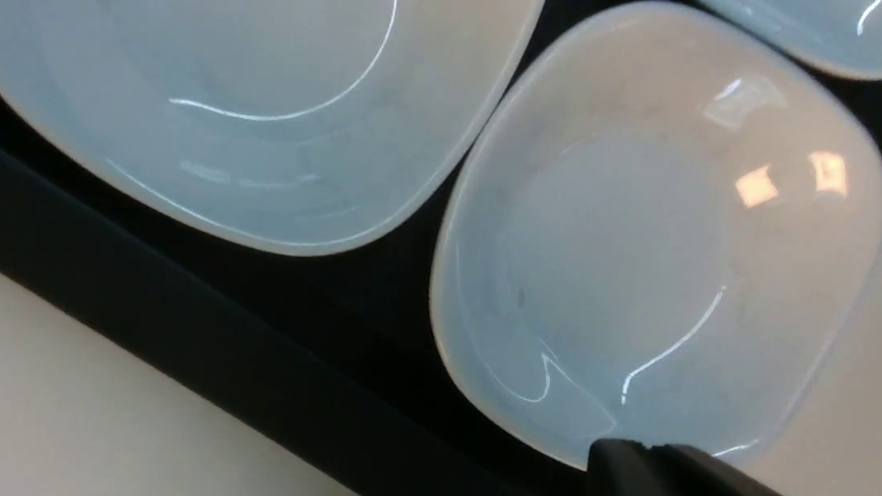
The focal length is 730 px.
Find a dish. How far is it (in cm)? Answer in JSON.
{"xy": [665, 220], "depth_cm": 21.9}
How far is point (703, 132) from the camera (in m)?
0.213
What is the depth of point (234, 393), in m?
0.190
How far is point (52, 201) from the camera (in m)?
0.172
